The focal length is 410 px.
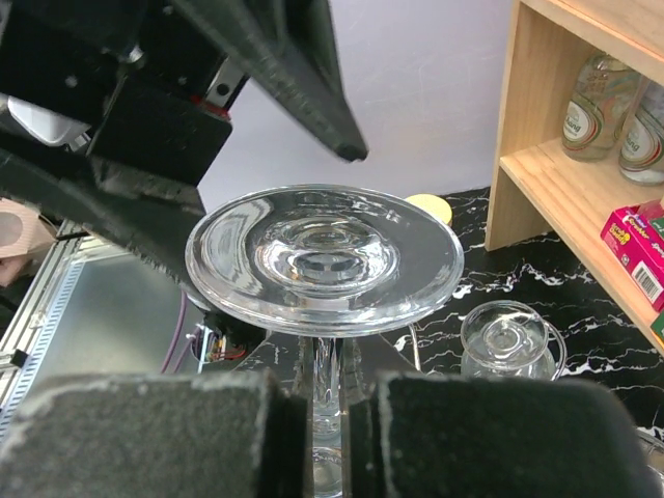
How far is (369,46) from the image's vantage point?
65.2 centimetres

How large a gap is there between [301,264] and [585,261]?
1.475ft

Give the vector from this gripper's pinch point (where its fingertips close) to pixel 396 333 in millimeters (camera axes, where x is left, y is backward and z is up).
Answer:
(-101, -517, -112)

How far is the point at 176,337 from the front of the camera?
746 millimetres

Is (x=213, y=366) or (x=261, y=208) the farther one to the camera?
(x=213, y=366)

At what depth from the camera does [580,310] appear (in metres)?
0.63

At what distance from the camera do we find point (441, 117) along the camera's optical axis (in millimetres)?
755

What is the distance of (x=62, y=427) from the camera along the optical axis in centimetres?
3.2

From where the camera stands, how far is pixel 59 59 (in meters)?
0.15

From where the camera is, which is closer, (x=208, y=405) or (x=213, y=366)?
(x=208, y=405)

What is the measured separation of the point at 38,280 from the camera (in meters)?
0.93

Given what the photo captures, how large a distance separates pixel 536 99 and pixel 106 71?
508mm

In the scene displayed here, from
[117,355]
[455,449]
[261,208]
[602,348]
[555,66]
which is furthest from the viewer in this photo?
[117,355]

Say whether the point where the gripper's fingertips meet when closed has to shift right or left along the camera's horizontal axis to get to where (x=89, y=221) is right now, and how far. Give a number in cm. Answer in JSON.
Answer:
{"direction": "left", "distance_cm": 9.2}

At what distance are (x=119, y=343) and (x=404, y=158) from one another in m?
0.66

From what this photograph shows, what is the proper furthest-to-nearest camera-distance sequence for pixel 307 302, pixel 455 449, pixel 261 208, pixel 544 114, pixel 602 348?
pixel 602 348
pixel 544 114
pixel 261 208
pixel 307 302
pixel 455 449

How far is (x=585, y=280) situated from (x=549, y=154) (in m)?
0.24

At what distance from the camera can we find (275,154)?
2.633 ft

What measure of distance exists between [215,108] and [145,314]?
2.356 feet

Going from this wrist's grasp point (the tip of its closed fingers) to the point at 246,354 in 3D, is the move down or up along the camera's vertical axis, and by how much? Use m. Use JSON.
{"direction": "down", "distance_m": 0.154}

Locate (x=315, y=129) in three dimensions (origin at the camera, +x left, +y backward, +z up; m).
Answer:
(0.006, -0.116, 0.036)

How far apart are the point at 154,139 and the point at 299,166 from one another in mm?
662

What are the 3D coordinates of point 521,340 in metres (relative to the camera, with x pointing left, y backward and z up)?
(-0.125, -0.272, -0.059)

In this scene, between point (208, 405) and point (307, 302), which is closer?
point (208, 405)

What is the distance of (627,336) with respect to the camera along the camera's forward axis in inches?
23.17

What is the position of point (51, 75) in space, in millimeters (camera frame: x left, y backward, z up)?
(107, -152, 67)

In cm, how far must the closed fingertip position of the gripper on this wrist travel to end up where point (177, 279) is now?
6.0
